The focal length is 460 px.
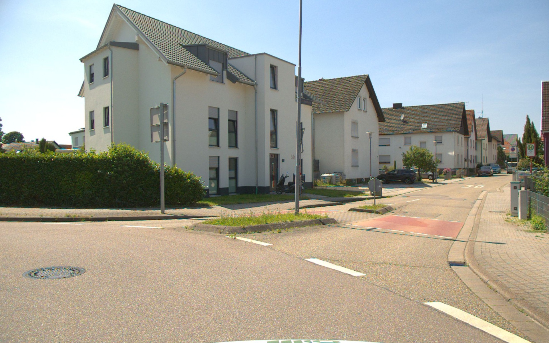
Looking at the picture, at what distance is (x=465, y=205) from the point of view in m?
23.2

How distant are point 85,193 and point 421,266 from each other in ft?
48.7

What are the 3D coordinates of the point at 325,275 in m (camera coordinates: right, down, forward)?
(0.70, 1.53, 6.98)

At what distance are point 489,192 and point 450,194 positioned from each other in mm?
4531

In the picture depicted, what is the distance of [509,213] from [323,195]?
12657mm

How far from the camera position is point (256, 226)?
463 inches

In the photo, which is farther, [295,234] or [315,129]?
[315,129]

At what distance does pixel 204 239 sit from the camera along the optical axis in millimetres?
10112

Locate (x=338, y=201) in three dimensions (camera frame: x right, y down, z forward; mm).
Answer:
(3293, 1729, 25376)

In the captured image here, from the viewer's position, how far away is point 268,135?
97.4 ft

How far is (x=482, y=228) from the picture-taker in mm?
14474

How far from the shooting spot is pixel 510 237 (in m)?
12.2

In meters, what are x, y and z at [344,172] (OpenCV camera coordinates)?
(6.30, 0.36, 44.56)

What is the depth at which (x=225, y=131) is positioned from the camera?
1120 inches

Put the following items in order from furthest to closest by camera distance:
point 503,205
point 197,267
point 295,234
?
point 503,205 → point 295,234 → point 197,267

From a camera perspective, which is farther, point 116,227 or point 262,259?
point 116,227

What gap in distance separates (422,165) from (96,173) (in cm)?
4018

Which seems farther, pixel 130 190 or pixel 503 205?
pixel 503 205

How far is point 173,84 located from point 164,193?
9093 mm

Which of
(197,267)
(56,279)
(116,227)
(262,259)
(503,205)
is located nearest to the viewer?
(56,279)

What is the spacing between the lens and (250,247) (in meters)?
9.12

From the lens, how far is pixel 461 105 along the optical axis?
245 ft

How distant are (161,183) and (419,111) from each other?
65.1 m
